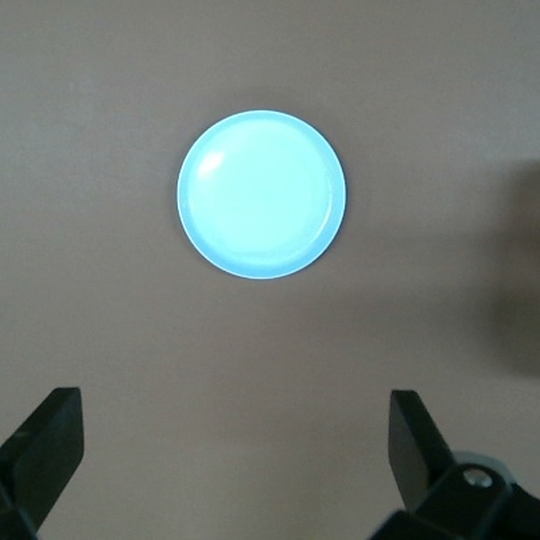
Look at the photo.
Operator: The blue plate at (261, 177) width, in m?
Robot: 0.19 m
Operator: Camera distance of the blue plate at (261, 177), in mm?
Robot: 589 mm
